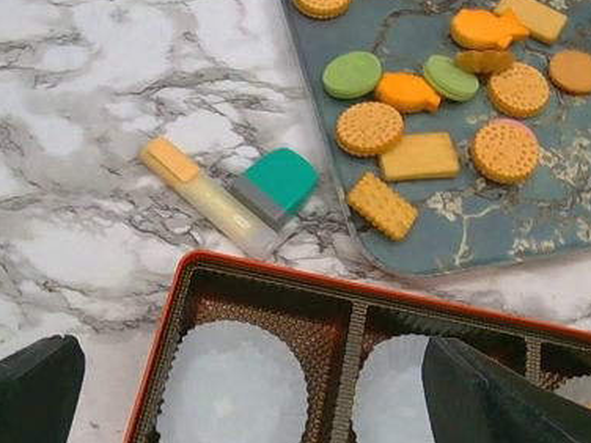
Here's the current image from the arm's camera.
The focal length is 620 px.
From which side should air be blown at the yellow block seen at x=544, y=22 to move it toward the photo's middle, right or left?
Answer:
right
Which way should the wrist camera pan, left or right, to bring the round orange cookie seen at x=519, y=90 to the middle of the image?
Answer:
right
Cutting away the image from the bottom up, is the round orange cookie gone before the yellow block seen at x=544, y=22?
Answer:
yes
